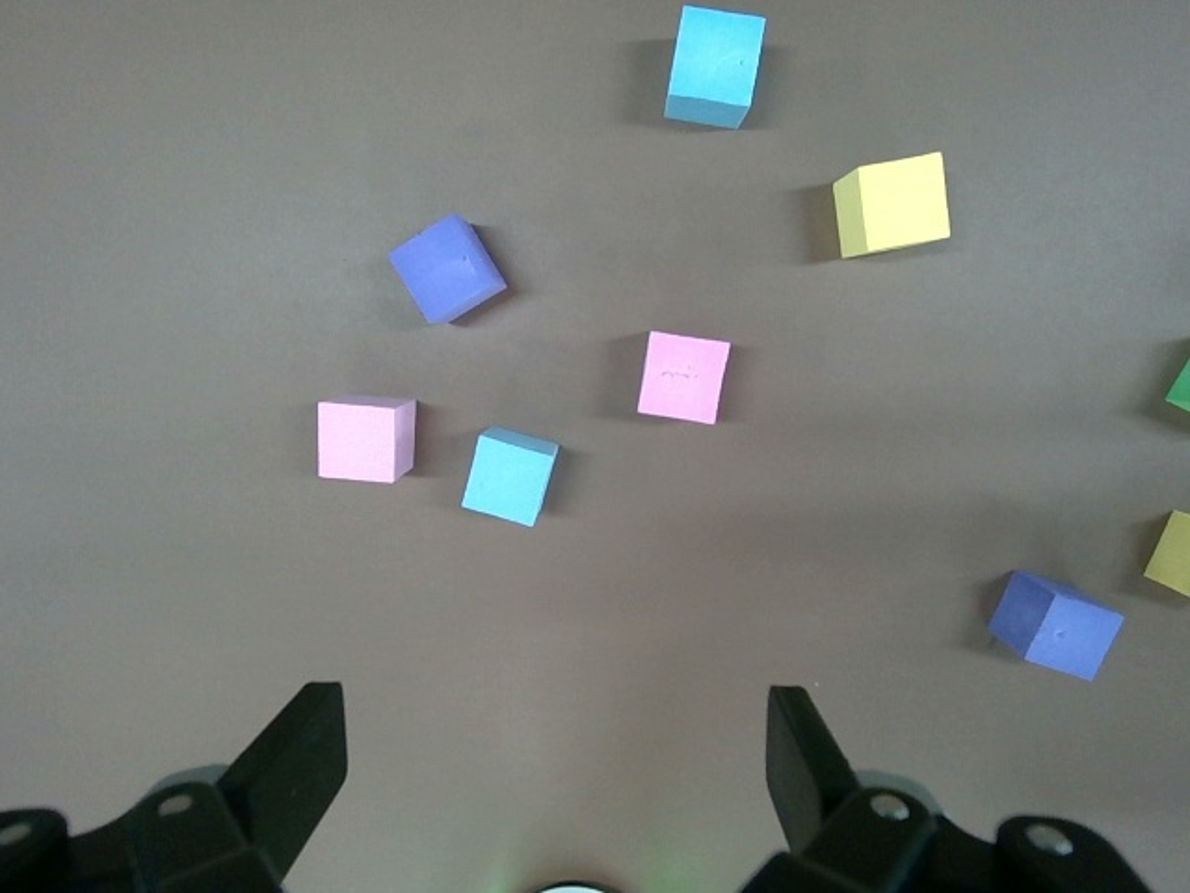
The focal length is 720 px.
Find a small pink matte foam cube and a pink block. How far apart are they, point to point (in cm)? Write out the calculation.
Small pink matte foam cube: at (683, 367), depth ≈ 54.8 cm
Pink block: at (365, 432), depth ≈ 56.1 cm
Gap across the image ≈ 25.1 cm
Depth gap = 56.1 − 54.8 = 1.3 cm
Total distance = √(gap across the image² + depth gap²) = √(25.1² + 1.3²) = 25.1 cm
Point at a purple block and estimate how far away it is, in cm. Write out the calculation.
Position in the image: (1047, 622)
Opposite edges: (1035, 661), (1072, 588)
Apparent span = √((1072 − 1035)² + (661 − 588)²) = 82 px
Physical span ≈ 6.7 cm
Depth = focal length × physical span / apparent span = 720 × 6.7 / 82 = 58.8 cm
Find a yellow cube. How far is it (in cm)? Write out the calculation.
Position in the image: (889, 205)
Opposite edges: (838, 215), (946, 195)
Apparent span = √((946 − 838)² + (215 − 195)²) = 110 px
Physical span ≈ 7.8 cm
Depth = focal length × physical span / apparent span = 720 × 7.8 / 110 = 51.1 cm
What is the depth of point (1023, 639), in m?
0.59
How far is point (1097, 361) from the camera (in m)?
0.60
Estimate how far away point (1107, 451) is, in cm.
60.9
